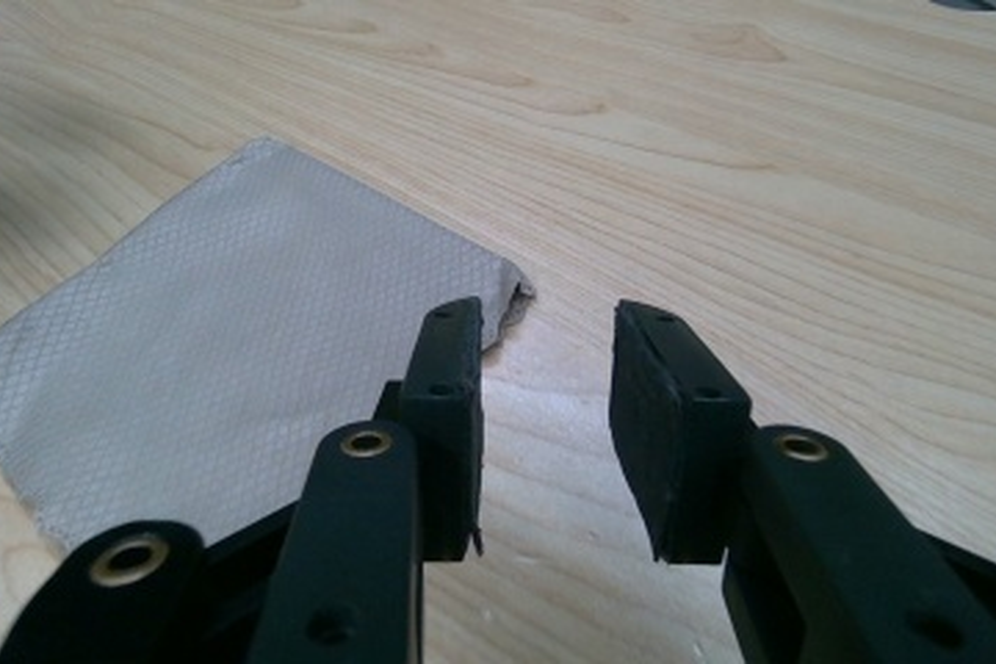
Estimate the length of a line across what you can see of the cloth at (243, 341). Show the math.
True size ≈ 13.4 cm
Edge pixels: (24, 501), (416, 216)
Apparent size = sqrt((416 - 24)^2 + (501 - 216)^2) = 485 px
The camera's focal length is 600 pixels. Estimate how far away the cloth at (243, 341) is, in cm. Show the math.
Depth = focal length * true size / apparent size = 600 * 13.4 / 485 = 16.6 cm
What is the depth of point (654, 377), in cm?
7.7
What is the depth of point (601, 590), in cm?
13.4
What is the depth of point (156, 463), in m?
0.158
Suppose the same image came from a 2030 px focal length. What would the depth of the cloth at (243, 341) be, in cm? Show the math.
Depth = focal length * true size / apparent size = 2030 * 13.4 / 485 = 56.1 cm
